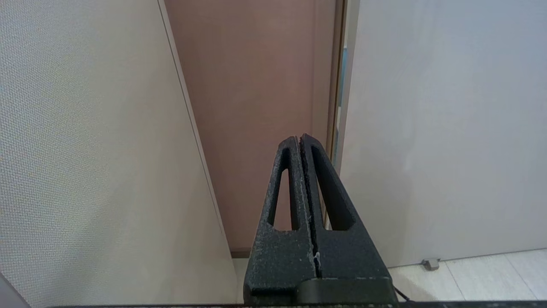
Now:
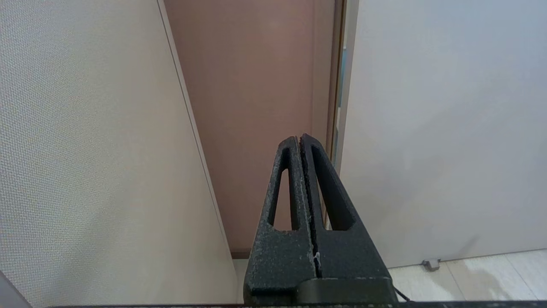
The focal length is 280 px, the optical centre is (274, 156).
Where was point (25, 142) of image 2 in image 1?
[24, 141]
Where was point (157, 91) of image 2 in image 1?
[157, 90]
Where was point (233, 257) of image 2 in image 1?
[233, 257]
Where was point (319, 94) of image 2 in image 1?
[319, 94]
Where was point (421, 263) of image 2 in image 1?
[421, 263]
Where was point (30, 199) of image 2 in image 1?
[29, 198]
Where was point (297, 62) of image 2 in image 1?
[297, 62]
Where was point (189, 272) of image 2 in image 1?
[188, 272]
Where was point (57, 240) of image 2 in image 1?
[57, 239]
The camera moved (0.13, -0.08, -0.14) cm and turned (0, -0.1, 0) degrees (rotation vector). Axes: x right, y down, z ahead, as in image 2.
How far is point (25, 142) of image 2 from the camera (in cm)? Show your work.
Match in image 1: (24, 141)
Lens distortion: small
Without the rotation = (24, 141) rotated by (0, 0.1, 0) degrees = (25, 141)
Disparity in y = 141 - 142 = -1 px, too small to triangulate
Depth by eye ≈ 17.3 cm
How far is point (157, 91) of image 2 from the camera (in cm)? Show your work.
Match in image 1: (157, 90)
Lens distortion: small
Without the rotation = (157, 90) rotated by (0, 0.1, 0) degrees = (158, 90)
Disparity in x = 158 - 157 = 1 px, too small to triangulate
Depth by eye ≈ 37.4 cm
